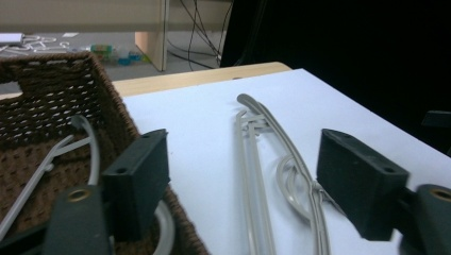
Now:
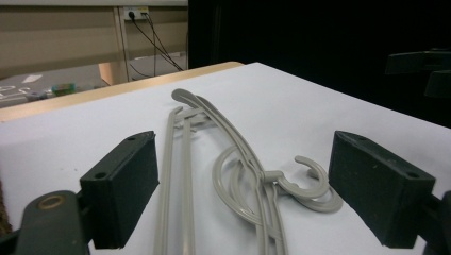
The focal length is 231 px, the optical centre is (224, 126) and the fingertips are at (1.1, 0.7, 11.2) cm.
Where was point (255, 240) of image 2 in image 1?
[310, 231]
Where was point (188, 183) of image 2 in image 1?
[259, 179]
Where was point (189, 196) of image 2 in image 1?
[261, 189]
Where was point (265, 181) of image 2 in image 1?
[314, 188]
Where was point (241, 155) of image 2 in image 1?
[296, 162]
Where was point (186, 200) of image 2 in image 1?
[259, 192]
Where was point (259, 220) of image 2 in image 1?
[312, 217]
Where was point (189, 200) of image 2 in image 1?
[261, 193]
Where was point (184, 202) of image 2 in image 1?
[259, 195]
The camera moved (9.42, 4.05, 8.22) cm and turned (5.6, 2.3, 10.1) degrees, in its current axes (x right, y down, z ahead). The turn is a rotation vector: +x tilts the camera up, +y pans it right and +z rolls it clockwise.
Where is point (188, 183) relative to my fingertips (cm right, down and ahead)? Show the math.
Same point in image 1: (259, 179)
Lens distortion: small
Corrected for the turn = (259, 179) rotated by (-5.6, -2.3, -10.1) degrees = (261, 196)
Parallax in x = 261 - 188 = 73 px
Pixels from centre = 261 - 224 = 37 px
Depth = (focal length * move right - pixels from centre * move ahead) / parallax = (231 * 9.42 - 37 * 8.22) / 73 = (2176.02 - 304.14) / 73 = 1871.88 / 73 = 25.6 cm
Right of the camera = (x - centre x) * depth / focal length = (188 - 224) * 25.6 / 231 = -4.0 cm
Down from the camera = (y - centre y) * depth / focal length = (183 - 126) * 25.6 / 231 = 6.3 cm
Offset = (right, down, depth) - fingertips = (-4.0, 6.3, 25.6) - (1.1, 0.7, 11.2) = (-5.1, 5.6, 14.4) cm
If I closed now, would that point be between the fingertips? no
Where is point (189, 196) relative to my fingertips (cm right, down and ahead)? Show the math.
Same point in image 1: (261, 189)
Lens distortion: small
Corrected for the turn = (261, 189) rotated by (-5.6, -2.3, -10.1) degrees = (265, 206)
Parallax in x = 265 - 189 = 76 px
Pixels from centre = 265 - 224 = 41 px
Depth = (focal length * move right - pixels from centre * move ahead) / parallax = (231 * 9.42 - 41 * 8.22) / 76 = (2176.02 - 337.02) / 76 = 1839 / 76 = 24.2 cm
Right of the camera = (x - centre x) * depth / focal length = (189 - 224) * 24.2 / 231 = -3.7 cm
Down from the camera = (y - centre y) * depth / focal length = (196 - 126) * 24.2 / 231 = 7.3 cm
Offset = (right, down, depth) - fingertips = (-3.7, 7.3, 24.2) - (1.1, 0.7, 11.2) = (-4.8, 6.6, 13.0) cm
If I closed now, would that point be between the fingertips? no
